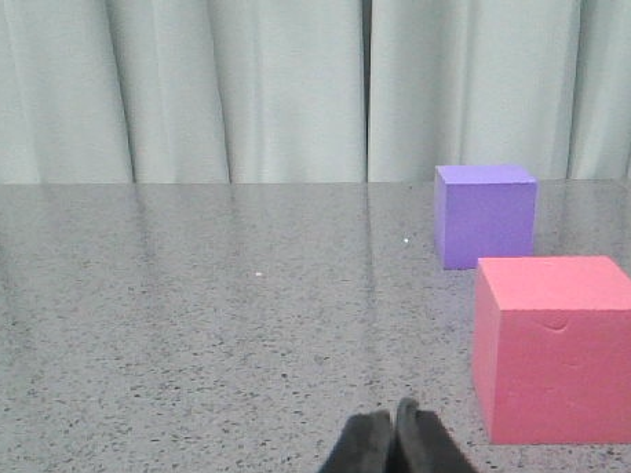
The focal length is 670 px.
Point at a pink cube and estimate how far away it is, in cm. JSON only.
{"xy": [565, 324], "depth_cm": 25.2}
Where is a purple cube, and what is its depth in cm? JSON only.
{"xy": [487, 203], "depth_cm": 44.6}
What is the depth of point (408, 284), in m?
0.438
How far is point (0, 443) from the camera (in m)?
0.277
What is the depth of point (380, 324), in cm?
38.0
